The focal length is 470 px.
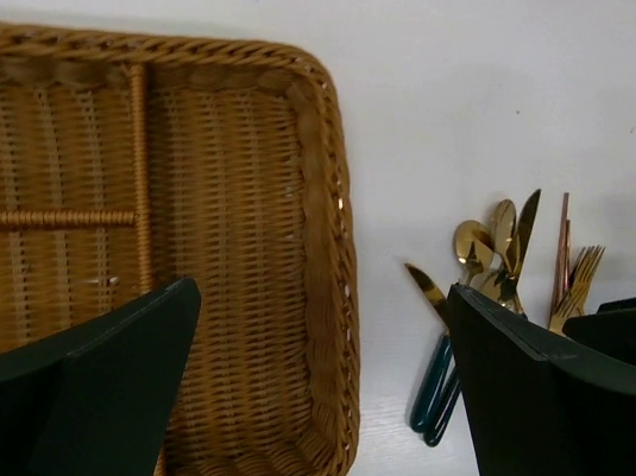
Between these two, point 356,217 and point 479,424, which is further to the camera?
point 356,217

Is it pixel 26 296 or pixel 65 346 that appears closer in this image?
pixel 65 346

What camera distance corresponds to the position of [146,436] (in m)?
0.116

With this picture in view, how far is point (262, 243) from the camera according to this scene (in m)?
0.343

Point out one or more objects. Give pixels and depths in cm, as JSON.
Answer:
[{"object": "wicker tray", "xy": [327, 223], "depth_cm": 30.8}]

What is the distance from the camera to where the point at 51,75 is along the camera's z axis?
291 mm

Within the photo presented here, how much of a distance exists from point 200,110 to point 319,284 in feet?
0.486

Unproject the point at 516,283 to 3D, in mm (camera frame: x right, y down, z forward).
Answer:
(171, 39, 393)

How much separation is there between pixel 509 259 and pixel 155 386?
35.2 cm

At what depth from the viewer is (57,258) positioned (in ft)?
1.014

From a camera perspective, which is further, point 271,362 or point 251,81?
point 271,362

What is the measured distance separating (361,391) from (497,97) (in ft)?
0.911

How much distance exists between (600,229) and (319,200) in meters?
0.296

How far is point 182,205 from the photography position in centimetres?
32.9

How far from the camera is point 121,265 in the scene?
1.046ft

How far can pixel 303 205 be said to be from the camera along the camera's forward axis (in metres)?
0.344

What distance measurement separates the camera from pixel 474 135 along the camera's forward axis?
0.399m

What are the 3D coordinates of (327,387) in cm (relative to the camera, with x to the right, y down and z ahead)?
(0.7, 10.2, 31.9)
